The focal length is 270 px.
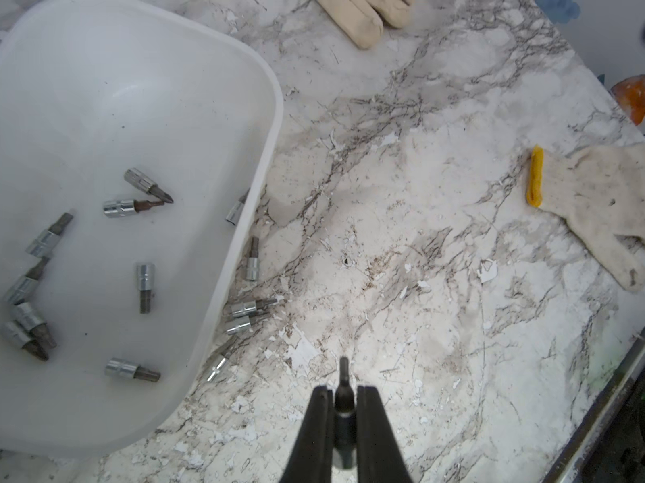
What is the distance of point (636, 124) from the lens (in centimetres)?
33.4

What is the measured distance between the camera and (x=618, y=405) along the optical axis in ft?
0.781

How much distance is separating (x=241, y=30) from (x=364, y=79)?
127 millimetres

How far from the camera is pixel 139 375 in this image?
198 millimetres

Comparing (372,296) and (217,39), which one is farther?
(372,296)

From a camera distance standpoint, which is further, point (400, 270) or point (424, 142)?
point (424, 142)

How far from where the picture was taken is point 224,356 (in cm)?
20.5

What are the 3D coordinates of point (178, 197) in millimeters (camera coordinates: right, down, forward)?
(-115, -33, 229)

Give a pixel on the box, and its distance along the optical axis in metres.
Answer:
(97, 95), 0.237 metres

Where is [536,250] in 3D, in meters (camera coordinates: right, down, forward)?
(0.221, 0.009, 0.264)

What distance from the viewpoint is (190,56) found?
20.7 centimetres

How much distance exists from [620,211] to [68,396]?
1.736 feet

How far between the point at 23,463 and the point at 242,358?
0.143 m

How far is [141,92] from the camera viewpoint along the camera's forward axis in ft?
0.788

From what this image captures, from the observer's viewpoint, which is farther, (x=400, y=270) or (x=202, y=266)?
(x=400, y=270)

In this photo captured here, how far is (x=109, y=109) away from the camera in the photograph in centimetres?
23.7

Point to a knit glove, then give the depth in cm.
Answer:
(612, 201), 28.2 cm

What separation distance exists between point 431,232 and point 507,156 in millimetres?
127

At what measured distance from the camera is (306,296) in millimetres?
228
